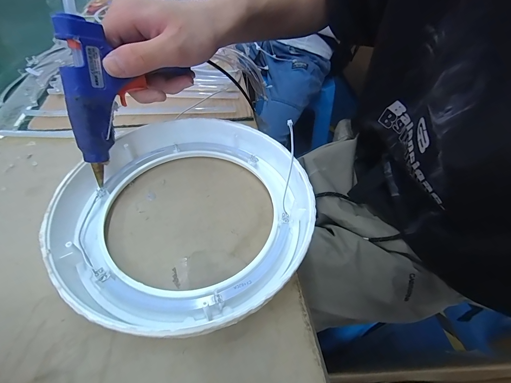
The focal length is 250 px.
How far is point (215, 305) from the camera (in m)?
0.211
